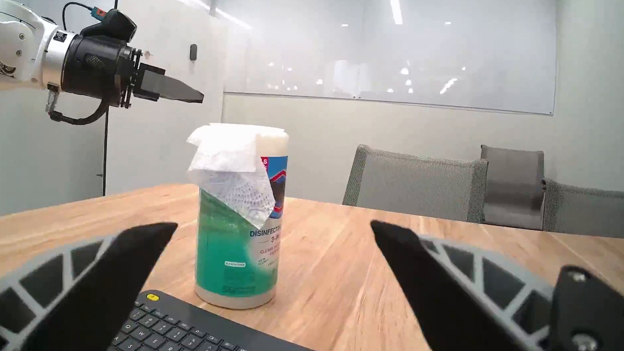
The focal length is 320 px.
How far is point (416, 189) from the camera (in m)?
1.057
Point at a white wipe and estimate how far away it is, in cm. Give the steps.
Position in the image: (227, 169)
Opposite edges: (215, 123), (237, 213)
Size in pixels = √((237 − 215)² + (213 − 123)²) = 93 px
Real size ≈ 10.5 cm
Distance from the camera = focal length × real size ÷ size in pixels = 320 × 10.5 ÷ 93 = 36.1 cm
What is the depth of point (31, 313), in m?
0.057
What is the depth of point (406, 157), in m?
1.102
